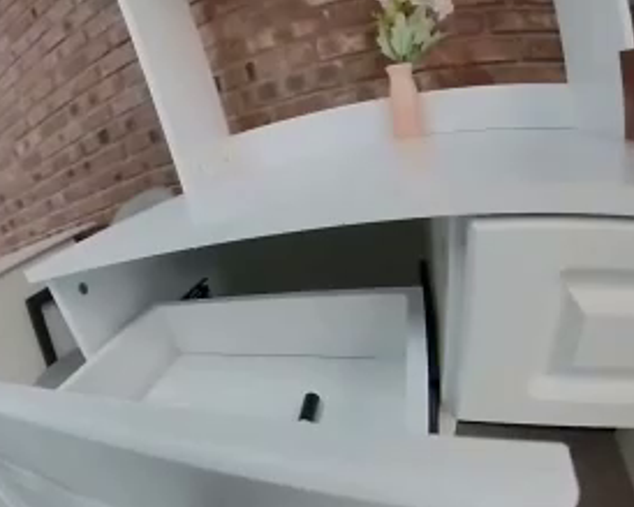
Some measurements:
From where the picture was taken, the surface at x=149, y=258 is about 47.5 centimetres away.
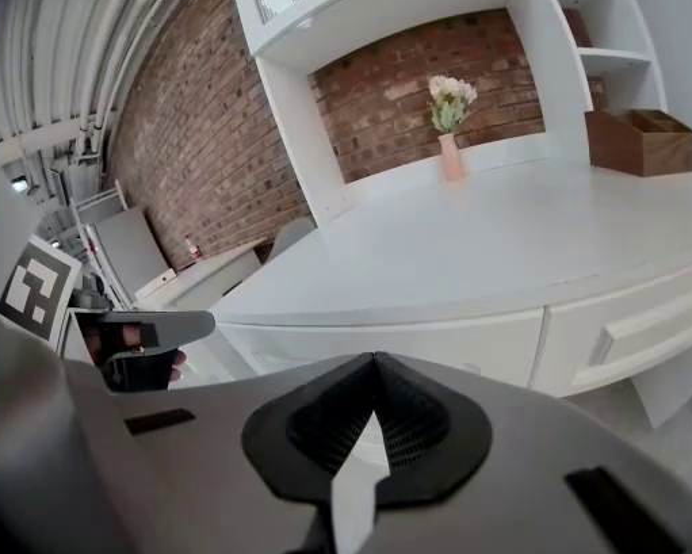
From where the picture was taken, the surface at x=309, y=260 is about 31.4 centimetres away.
